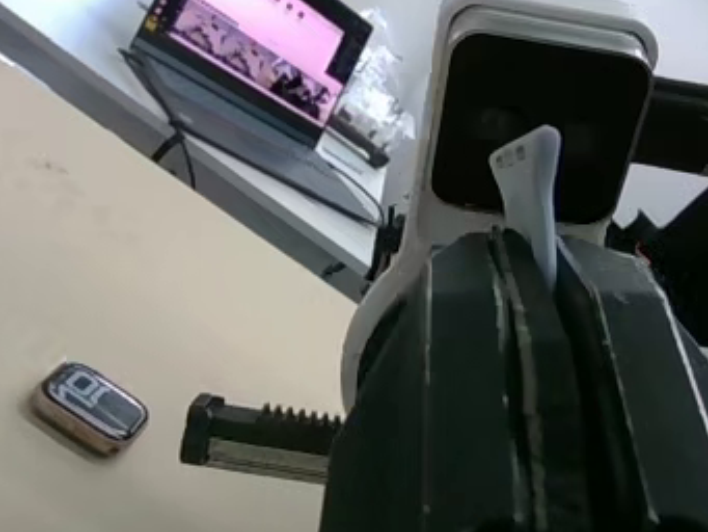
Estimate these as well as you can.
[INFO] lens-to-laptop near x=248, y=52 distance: 1348 millimeters
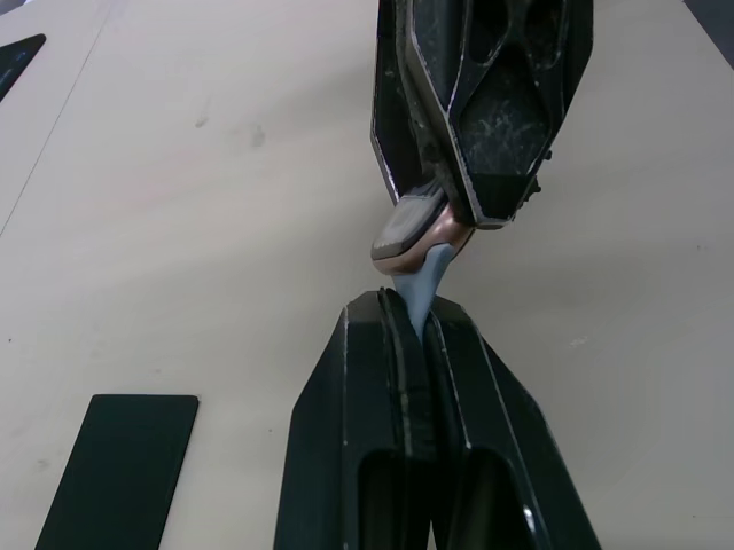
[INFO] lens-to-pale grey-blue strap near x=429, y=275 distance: 75 millimeters
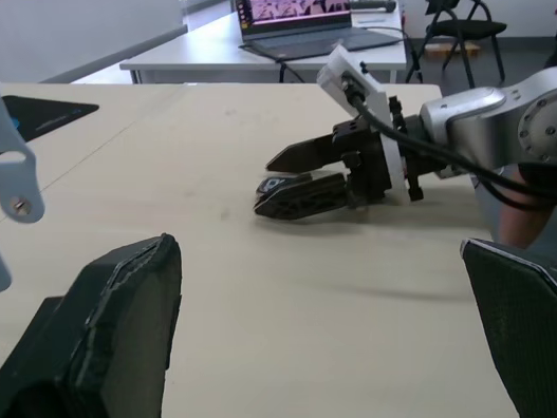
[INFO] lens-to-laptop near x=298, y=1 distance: 1247 millimeters
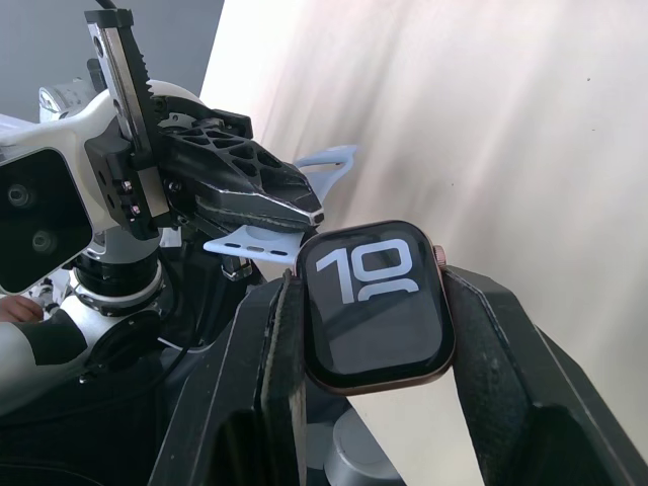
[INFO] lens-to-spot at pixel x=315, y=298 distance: 94 millimeters
